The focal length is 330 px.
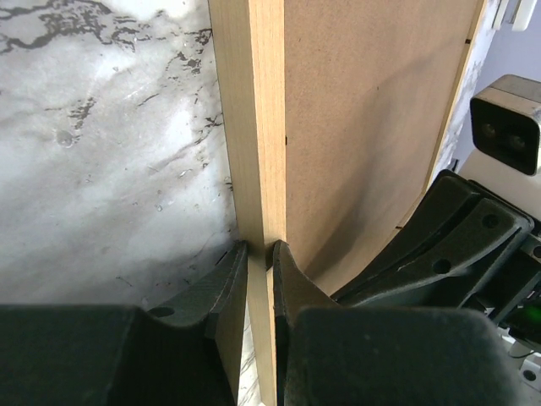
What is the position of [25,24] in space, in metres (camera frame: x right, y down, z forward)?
(-0.046, -0.034, 0.062)

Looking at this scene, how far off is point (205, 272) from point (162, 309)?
0.206 feet

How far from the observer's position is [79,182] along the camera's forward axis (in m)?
0.081

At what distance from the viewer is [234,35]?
9.3 cm

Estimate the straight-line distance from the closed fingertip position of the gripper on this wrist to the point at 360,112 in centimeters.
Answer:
10.7

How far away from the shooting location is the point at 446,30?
287 millimetres

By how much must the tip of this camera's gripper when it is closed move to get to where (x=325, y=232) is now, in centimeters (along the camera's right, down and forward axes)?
(4.2, -0.2, 7.4)

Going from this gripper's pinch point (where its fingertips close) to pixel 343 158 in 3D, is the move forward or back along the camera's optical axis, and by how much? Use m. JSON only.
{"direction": "forward", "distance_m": 0.053}

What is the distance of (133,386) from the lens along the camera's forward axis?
0.126 feet

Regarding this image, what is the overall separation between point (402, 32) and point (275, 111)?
146 mm

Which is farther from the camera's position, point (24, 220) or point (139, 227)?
point (139, 227)

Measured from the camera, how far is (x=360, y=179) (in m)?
0.241

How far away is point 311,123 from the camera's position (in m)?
0.155

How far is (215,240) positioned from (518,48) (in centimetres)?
62.2

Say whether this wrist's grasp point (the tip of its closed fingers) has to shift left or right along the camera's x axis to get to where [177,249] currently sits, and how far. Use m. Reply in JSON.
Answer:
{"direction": "left", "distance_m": 0.028}

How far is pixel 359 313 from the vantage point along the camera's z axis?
0.034 metres

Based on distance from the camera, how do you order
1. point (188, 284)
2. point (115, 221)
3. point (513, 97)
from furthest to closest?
point (513, 97), point (188, 284), point (115, 221)

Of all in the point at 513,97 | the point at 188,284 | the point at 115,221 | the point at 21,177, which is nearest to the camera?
the point at 21,177

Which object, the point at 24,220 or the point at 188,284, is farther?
the point at 188,284

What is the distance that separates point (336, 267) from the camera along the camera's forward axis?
0.894 ft

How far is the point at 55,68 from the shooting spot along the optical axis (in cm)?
6.8

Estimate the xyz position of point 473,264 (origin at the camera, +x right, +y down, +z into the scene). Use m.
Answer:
(0.107, 0.031, 0.176)

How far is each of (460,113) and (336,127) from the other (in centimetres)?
44.8

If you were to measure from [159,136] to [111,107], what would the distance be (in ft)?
0.054

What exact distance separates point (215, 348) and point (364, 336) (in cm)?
4.5

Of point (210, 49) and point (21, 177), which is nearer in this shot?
point (21, 177)

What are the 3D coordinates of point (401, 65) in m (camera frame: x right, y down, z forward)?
(0.089, -0.097, 0.227)
